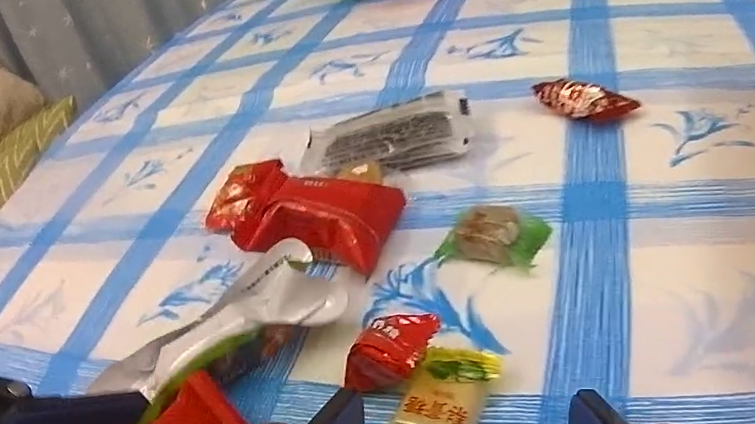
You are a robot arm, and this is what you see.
Toward the small red candy located at (x=392, y=347), the green candy located at (x=493, y=234) must move in the image in this vertical direction: down.
The side of the image the dark red candy located at (x=581, y=101) must move toward to reach the large red packet located at (x=313, y=213) is the left.
Carrying the green candy located at (x=493, y=234) to the large red packet located at (x=313, y=213) means a horizontal move to the left in the frame.
For the grey packet located at (x=392, y=134) to get to the dark red candy located at (x=581, y=101), it must be dragged across the image to the right.
The yellow candy located at (x=439, y=414) is the target; the vertical direction the small red candy located at (x=392, y=347) needs to travel in the image is down.
compared to the dark red candy located at (x=581, y=101), the small red candy located at (x=392, y=347) is more to the left in this shot.
Considering only the image's vertical axis, the way the dark red candy located at (x=581, y=101) lies from the small red candy located at (x=392, y=347) is up.
